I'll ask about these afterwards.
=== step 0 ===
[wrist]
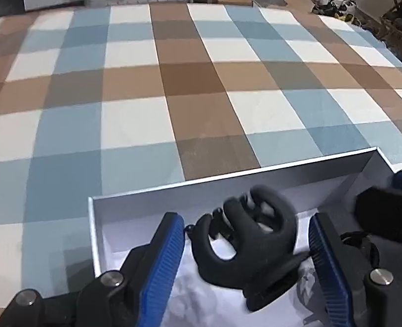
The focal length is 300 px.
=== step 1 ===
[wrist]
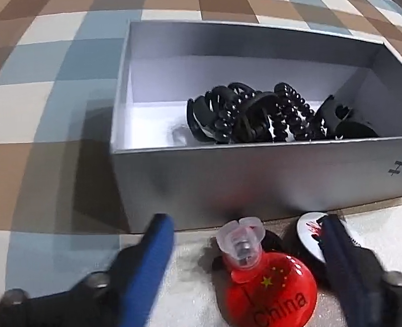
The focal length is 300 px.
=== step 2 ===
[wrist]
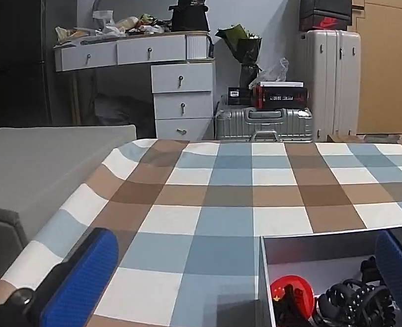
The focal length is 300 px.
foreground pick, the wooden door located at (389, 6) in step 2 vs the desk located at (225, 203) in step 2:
The desk.
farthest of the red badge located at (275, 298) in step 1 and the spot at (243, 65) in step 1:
The spot at (243, 65) in step 1.
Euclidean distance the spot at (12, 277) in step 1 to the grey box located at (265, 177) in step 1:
5.4 inches.
